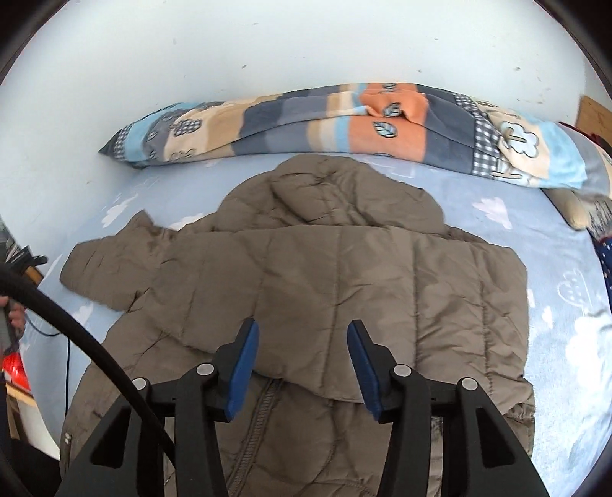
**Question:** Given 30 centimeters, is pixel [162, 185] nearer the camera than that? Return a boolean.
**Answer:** false

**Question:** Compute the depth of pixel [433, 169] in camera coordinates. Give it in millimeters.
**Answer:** ~431 millimeters

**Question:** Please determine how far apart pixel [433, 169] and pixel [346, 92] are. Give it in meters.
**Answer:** ~0.299 meters

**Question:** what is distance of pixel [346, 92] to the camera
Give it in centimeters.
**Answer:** ~48.5 centimeters

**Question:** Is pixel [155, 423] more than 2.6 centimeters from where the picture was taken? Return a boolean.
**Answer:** true

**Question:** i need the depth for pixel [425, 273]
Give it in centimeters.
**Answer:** ~19.6 centimeters

